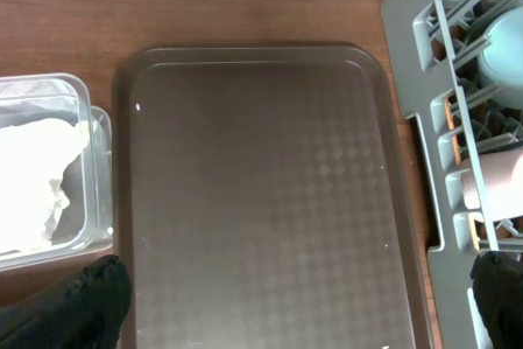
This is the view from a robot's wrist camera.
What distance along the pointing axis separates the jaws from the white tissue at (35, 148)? approx. 21.9 cm
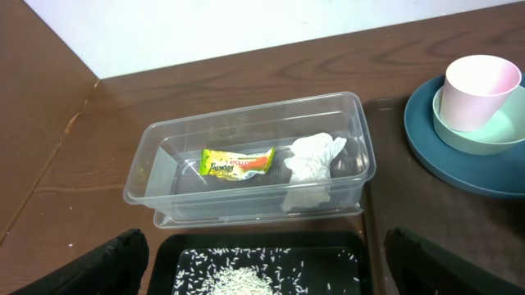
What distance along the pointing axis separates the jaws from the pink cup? approx. 28.5 cm
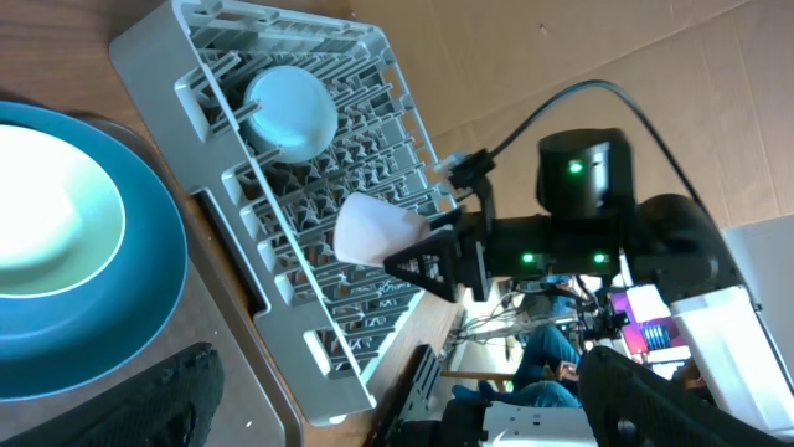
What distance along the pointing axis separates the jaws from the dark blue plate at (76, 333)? approx. 16.8 cm
